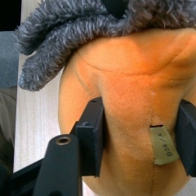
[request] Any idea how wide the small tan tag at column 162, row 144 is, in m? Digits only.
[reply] 0.011
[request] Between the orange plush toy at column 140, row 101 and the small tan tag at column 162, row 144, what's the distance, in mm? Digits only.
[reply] 22
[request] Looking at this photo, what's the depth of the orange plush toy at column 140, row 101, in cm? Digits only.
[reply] 7.6
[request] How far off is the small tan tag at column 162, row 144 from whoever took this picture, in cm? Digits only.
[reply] 8.0
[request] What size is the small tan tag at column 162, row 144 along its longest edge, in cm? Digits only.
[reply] 1.7
